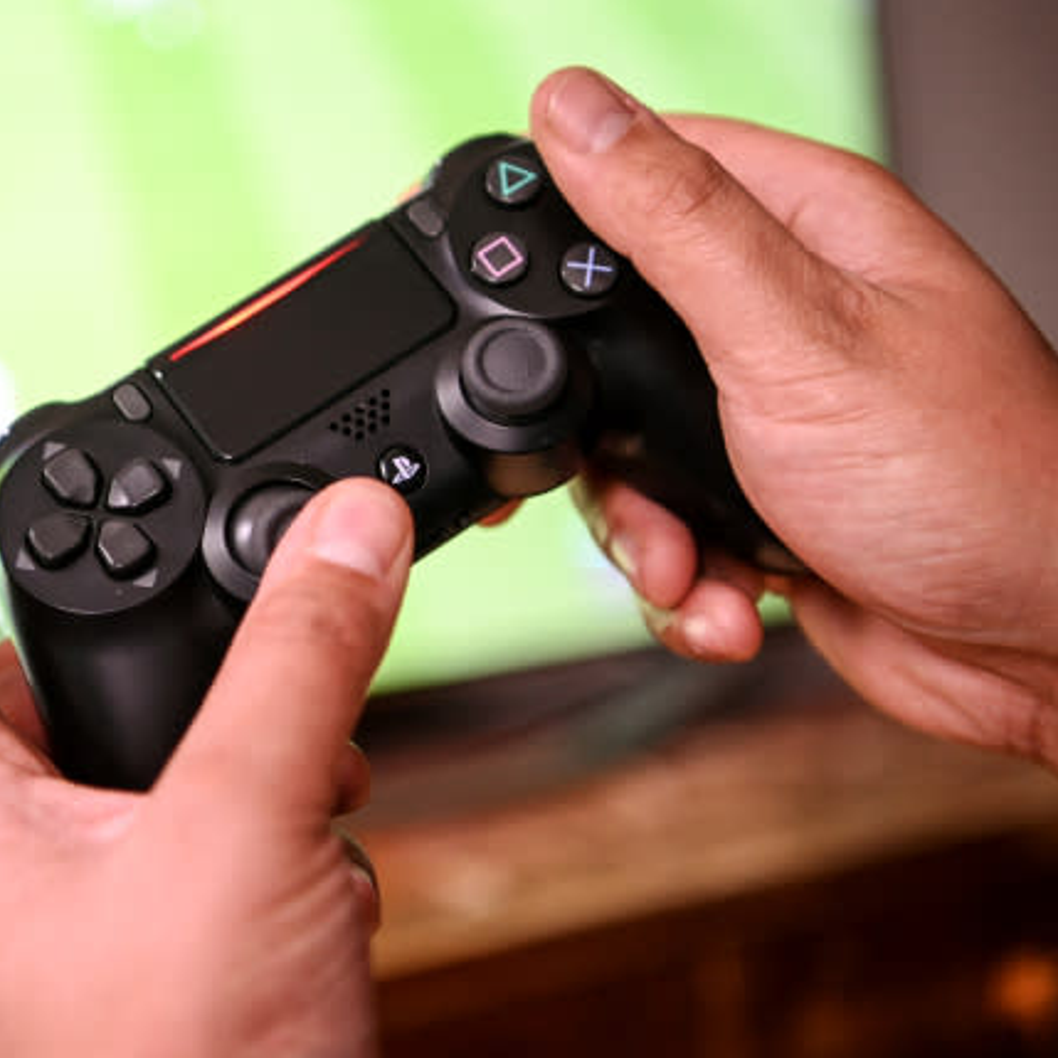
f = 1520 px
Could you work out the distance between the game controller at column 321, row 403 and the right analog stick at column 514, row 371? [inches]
1.5 inches
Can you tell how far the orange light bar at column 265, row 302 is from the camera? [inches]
12.6 inches
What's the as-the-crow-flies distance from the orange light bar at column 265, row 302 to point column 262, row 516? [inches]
2.1 inches
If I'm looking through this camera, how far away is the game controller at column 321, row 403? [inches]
12.1 inches
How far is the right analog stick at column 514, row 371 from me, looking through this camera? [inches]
11.9 inches
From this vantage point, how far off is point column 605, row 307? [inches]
12.4 inches
